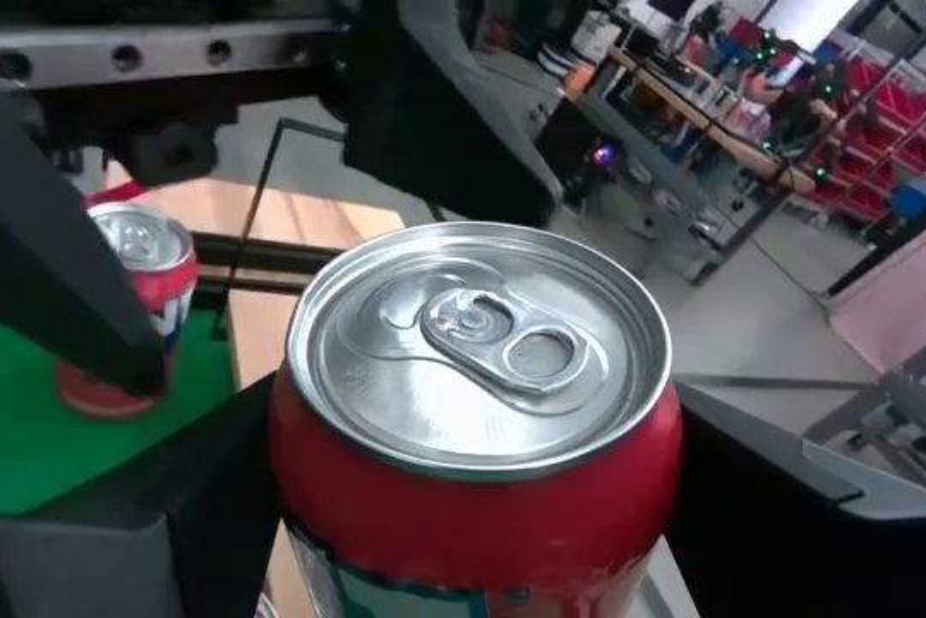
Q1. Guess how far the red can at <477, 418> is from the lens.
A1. 2.7 inches

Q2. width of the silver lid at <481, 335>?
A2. 2.0 inches

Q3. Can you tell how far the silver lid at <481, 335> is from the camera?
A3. 3.1 inches

